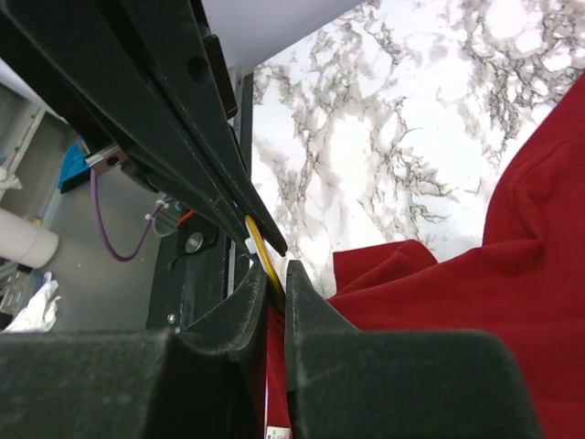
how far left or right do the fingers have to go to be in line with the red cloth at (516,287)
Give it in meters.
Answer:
It's 0.170 m to the right.
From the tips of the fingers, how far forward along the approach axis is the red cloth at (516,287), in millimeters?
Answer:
That'd be 49 mm.
